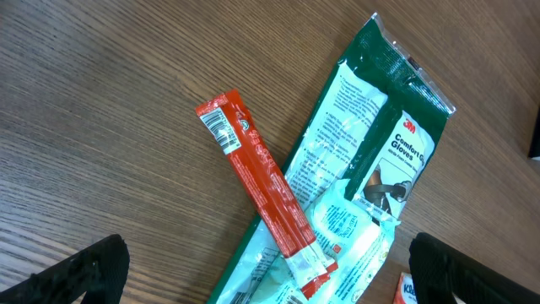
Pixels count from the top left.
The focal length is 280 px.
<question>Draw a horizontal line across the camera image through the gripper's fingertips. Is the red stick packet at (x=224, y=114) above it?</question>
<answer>Yes.</answer>
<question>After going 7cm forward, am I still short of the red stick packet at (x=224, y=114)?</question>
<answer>Yes.</answer>
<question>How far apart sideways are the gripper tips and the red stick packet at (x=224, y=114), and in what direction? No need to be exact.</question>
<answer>3cm to the left.</answer>
